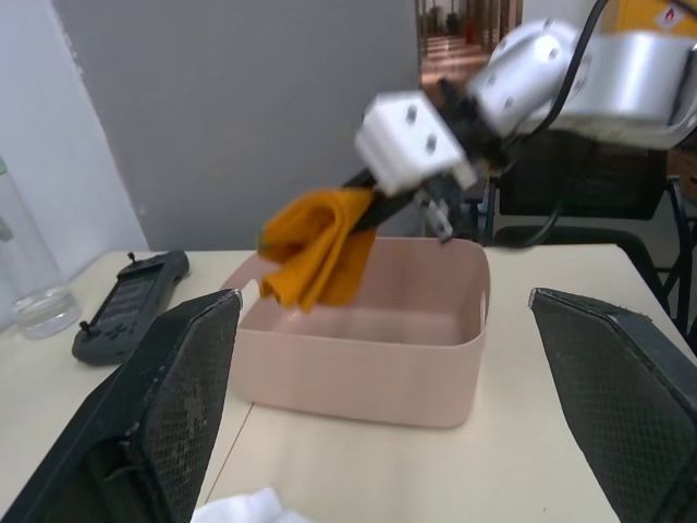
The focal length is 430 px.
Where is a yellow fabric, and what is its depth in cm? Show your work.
Location: (308, 239)
Edge pixels: (259, 254), (370, 248)
Span in pixels = sqrt((370 - 259)^2 + (254 - 248)^2) = 111 px
True span: about 7.7 cm
Distance = focal length * true span / span in pixels = 430 * 7.7 / 111 = 29.8 cm
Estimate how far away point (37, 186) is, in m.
0.621
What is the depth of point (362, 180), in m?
0.270
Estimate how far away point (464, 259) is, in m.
0.411
